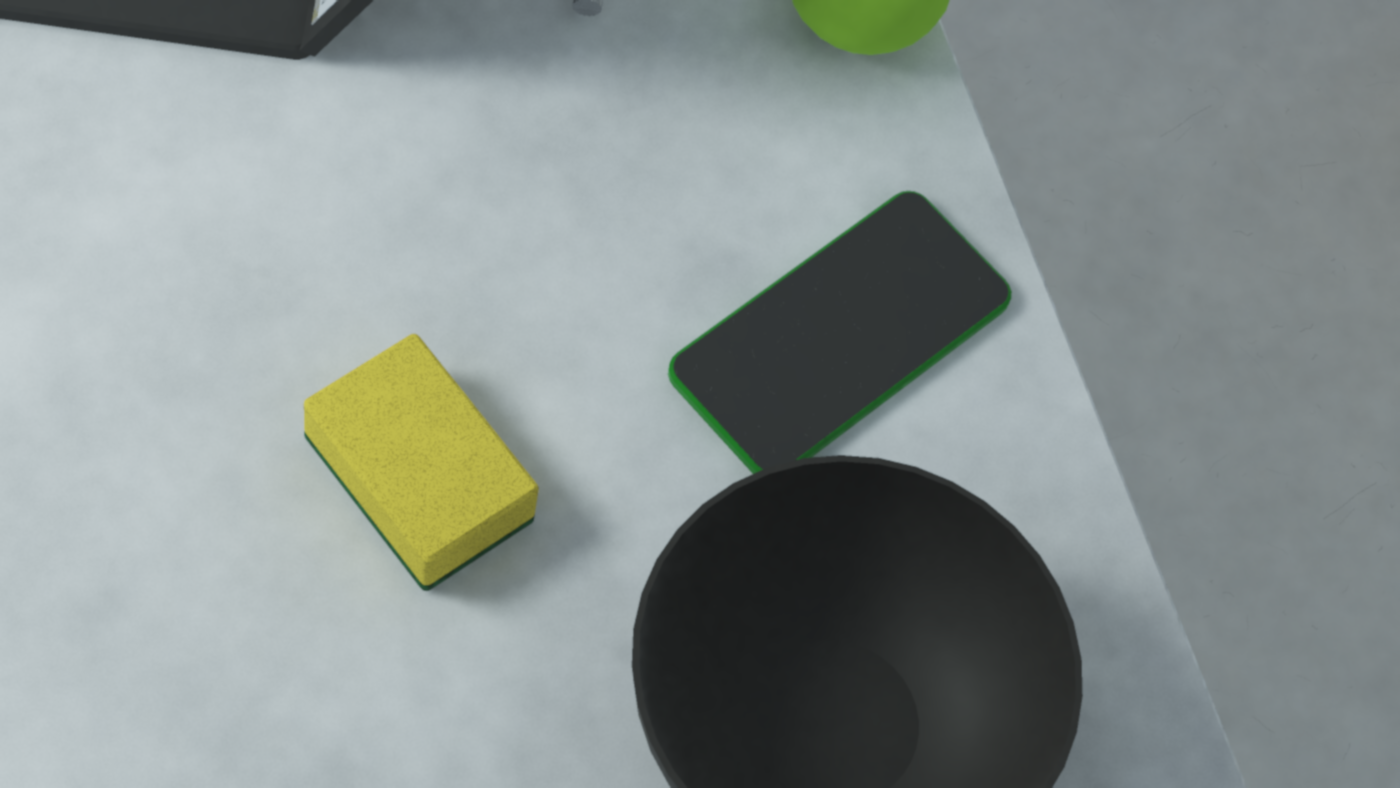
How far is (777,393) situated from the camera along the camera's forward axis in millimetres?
1377

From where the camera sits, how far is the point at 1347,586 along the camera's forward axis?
228.9 centimetres

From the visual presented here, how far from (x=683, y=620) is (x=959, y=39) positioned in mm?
1250

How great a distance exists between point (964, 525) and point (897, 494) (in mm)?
32

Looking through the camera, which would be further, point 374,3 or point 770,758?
point 374,3

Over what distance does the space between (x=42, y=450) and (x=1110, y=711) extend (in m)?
0.485

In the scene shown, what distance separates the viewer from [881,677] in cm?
132.6

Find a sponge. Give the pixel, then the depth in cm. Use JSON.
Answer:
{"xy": [420, 461], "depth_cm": 131.2}

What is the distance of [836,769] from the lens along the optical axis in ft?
4.281

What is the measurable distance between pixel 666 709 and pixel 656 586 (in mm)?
55

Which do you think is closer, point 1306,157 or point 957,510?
point 957,510

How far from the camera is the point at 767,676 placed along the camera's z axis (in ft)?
4.331

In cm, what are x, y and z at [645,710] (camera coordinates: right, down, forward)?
(-2.2, 12.9, 123.0)

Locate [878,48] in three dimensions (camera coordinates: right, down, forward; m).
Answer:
(0.085, -0.164, 1.437)

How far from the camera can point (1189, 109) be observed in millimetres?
2462

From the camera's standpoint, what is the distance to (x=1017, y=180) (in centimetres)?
241.4

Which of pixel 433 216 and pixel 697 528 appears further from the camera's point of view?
pixel 433 216

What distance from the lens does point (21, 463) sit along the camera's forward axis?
52.35 inches
